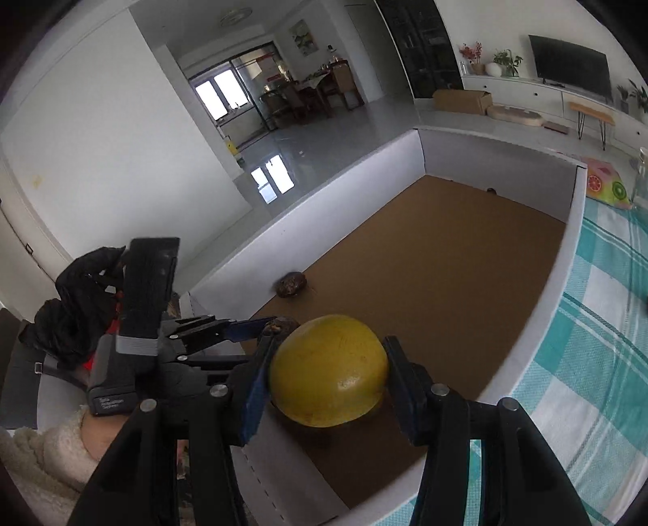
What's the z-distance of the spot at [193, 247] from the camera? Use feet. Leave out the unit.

5.8

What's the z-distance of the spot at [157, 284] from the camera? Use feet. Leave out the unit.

0.4

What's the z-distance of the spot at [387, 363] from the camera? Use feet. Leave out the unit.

0.3

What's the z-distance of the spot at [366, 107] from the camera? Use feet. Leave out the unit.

10.1

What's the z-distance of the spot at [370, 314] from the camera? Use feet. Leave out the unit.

0.9

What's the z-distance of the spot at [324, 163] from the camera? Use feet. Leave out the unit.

6.8

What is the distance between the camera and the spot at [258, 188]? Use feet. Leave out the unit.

7.4

